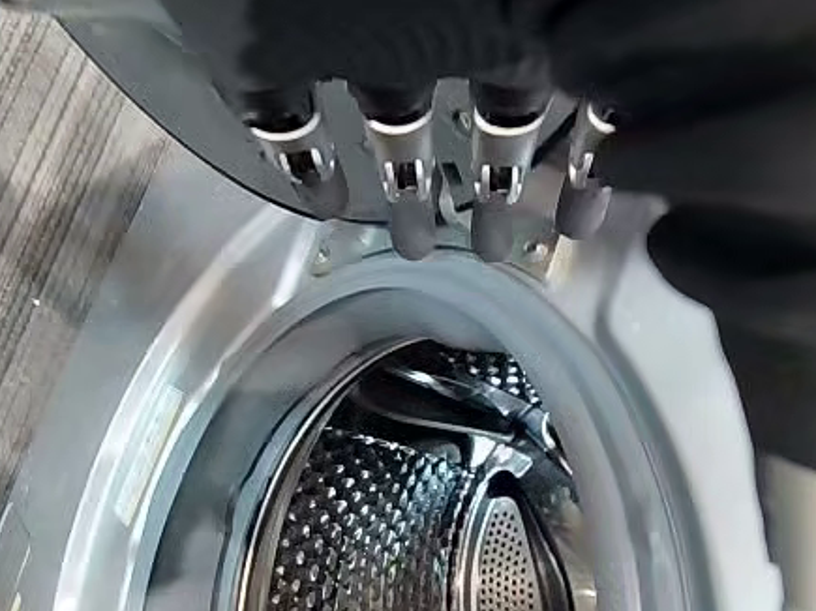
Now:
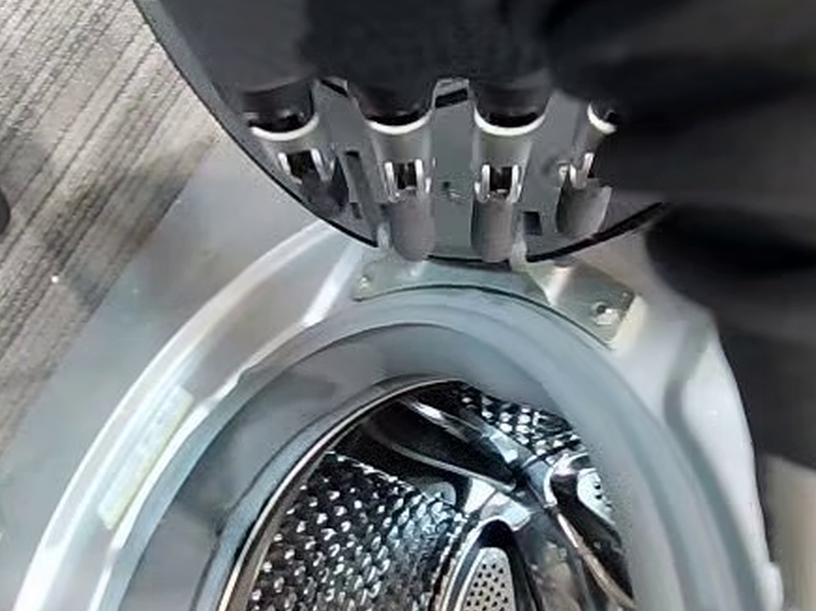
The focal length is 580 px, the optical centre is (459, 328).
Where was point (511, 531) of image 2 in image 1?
[516, 479]
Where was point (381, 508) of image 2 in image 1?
[388, 475]
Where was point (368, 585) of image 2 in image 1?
[387, 548]
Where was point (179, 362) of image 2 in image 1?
[165, 362]
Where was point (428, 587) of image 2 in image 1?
[446, 542]
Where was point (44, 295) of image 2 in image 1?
[29, 318]
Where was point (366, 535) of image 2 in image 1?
[378, 501]
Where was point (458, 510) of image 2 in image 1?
[464, 467]
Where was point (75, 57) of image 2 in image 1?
[14, 80]
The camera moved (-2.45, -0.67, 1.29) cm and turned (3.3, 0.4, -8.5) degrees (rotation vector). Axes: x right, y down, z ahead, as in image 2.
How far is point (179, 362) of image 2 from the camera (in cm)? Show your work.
In image 1: (165, 362)
Lens distortion: small
With the camera's turn undone = (165, 362) rotated by (-3.3, -0.4, 8.5) degrees = (155, 351)
Parallax in x = 155 − 179 = -24 px
Pixels from centre = 155 − 459 = -304 px
Depth = (focal length × move right − pixels from centre × move ahead) / parallax = (580 × (-2.45) − (-304) × 1.29) / (-24) = (-1421 − (-392.16)) / (-24) = -1028.84 / (-24) = 42.9 cm
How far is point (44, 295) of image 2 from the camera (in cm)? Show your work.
In image 1: (29, 318)
Lens distortion: small
With the camera's turn undone = (29, 318) rotated by (-3.3, -0.4, 8.5) degrees = (28, 287)
Parallax in x = 28 − 44 = -16 px
Pixels from centre = 28 − 459 = -431 px
Depth = (focal length × move right − pixels from centre × move ahead) / parallax = (580 × (-2.45) − (-431) × 1.29) / (-16) = (-1421 − (-555.99)) / (-16) = -865.01 / (-16) = 54.1 cm
